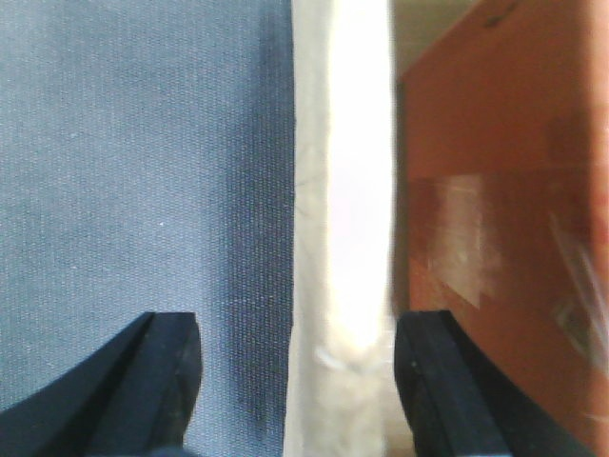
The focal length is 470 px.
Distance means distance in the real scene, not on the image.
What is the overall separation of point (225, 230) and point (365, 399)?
0.503 feet

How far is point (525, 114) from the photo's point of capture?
4.38 inches

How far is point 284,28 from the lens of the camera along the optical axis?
0.244 metres

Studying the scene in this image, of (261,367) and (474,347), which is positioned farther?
(261,367)

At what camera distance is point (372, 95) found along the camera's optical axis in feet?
0.319

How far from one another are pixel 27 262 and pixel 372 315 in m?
0.210

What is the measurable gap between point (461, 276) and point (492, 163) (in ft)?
0.138

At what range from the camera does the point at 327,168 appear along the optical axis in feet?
0.333

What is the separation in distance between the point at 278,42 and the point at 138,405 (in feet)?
0.672

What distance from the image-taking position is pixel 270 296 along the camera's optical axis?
24.6cm

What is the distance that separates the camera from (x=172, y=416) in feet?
0.286

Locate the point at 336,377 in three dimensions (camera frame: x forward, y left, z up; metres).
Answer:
(0.096, -0.009, -0.035)

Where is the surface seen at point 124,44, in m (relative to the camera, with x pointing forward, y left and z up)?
(0.240, 0.086, 0.083)

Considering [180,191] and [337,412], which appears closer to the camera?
[337,412]

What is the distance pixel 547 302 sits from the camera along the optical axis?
0.351ft

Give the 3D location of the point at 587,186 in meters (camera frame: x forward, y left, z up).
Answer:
(0.090, -0.056, 0.004)

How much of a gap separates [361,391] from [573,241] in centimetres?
5.3

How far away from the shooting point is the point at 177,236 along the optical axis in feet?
0.788

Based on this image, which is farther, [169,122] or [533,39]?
[169,122]

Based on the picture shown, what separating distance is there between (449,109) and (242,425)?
0.183 meters

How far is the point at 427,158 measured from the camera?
0.179m
